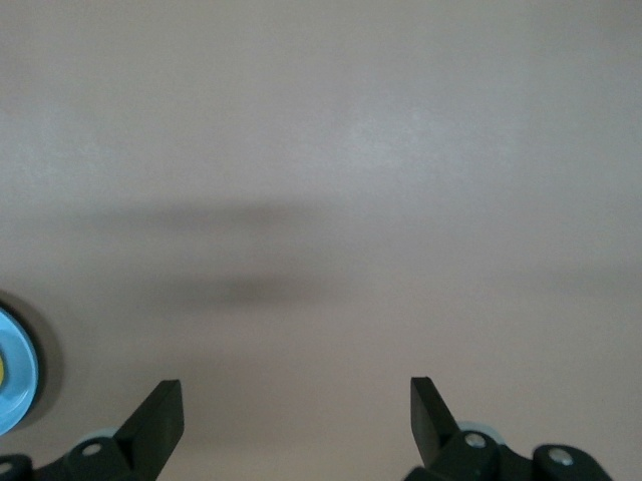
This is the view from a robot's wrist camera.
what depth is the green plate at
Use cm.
This photo doesn't show any green plate.
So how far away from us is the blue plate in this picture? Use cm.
Its depth is about 48.0 cm.
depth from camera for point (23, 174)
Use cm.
Roughly 45.2 cm.
